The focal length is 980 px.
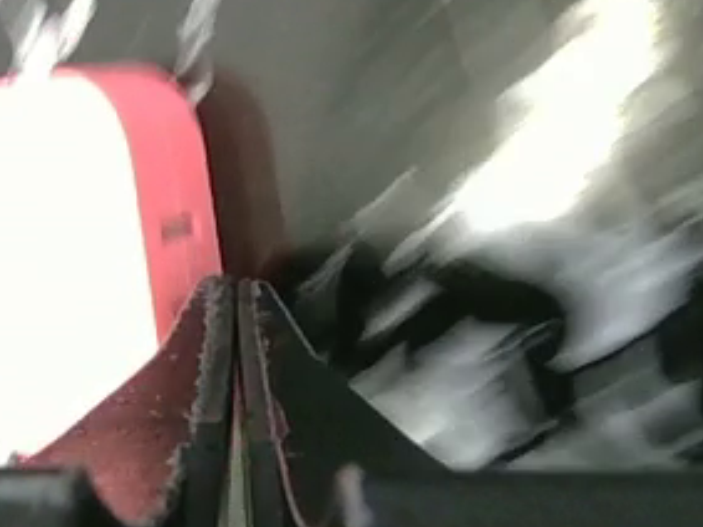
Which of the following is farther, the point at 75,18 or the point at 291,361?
the point at 75,18

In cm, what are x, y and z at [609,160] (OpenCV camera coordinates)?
(3.0, -1.2, 11.6)

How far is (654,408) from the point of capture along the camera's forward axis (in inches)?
4.73

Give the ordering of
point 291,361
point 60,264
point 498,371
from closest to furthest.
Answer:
point 291,361, point 498,371, point 60,264

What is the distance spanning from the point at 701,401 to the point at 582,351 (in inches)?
0.56

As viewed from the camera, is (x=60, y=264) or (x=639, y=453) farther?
(x=60, y=264)

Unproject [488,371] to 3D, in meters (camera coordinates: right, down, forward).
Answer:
(0.018, 0.014, 0.132)

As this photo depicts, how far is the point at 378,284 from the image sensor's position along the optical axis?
0.140 metres

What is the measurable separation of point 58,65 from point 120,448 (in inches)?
4.20

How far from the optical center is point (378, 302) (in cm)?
14.0

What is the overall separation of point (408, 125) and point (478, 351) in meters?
0.031

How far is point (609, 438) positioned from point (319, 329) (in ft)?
0.124

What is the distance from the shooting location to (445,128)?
12.7 cm

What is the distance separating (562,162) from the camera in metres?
0.119

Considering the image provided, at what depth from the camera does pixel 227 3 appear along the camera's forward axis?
0.144 metres

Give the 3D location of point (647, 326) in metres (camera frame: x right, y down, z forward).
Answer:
(0.034, 0.007, 0.118)

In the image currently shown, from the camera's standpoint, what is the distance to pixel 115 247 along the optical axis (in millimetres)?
146

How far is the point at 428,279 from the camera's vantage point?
0.134 meters

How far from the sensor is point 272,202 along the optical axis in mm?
148

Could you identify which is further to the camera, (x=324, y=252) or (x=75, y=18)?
(x=75, y=18)

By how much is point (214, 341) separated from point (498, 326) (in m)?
0.037

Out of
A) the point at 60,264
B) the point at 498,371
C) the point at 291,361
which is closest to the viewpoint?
the point at 291,361
